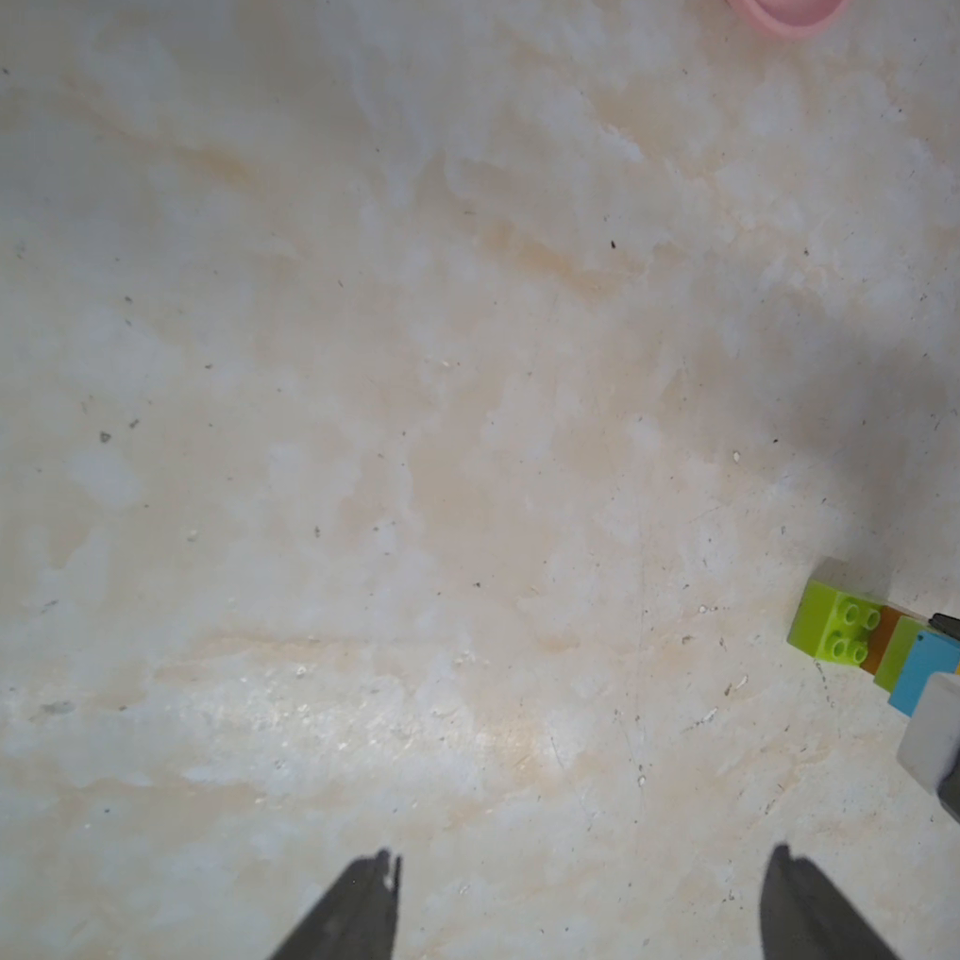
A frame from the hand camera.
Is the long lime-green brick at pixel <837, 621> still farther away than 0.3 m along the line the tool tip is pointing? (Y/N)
N.
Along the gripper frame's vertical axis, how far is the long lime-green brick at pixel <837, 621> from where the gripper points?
0.086 m down.
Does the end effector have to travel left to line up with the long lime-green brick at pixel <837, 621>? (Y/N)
N.
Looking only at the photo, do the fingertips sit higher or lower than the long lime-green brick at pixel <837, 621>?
Lower.
